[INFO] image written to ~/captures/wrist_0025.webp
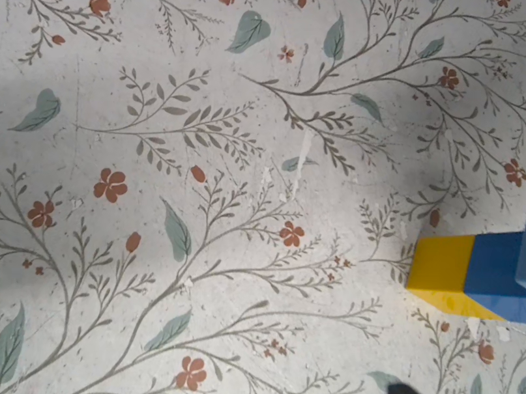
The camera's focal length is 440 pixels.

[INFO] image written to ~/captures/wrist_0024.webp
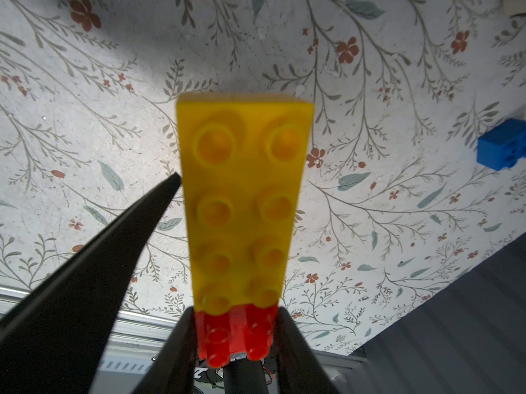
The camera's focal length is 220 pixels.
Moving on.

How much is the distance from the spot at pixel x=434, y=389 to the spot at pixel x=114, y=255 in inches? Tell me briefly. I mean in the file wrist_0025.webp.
About 8 inches, straight-line.
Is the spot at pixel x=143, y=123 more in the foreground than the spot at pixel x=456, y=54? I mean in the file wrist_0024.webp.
Yep.
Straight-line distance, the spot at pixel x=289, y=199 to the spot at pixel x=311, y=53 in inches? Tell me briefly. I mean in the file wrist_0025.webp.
4 inches or so.
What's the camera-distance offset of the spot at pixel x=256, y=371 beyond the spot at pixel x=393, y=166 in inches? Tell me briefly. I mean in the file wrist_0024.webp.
by 4 inches
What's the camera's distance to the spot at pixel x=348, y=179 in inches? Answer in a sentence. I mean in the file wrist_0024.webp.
It's roughly 9 inches from the lens.
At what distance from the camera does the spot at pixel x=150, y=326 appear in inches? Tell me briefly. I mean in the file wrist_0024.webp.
11 inches.
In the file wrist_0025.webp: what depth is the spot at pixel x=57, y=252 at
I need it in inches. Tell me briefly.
Close to 8 inches.
